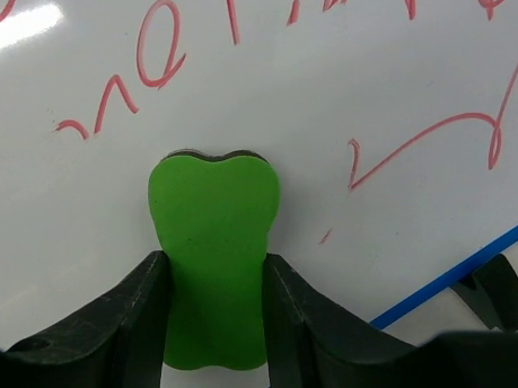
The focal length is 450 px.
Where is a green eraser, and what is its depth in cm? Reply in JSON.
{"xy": [210, 259], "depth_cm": 13.8}
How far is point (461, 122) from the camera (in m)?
0.143
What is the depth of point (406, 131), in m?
0.145
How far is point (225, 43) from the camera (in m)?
0.138
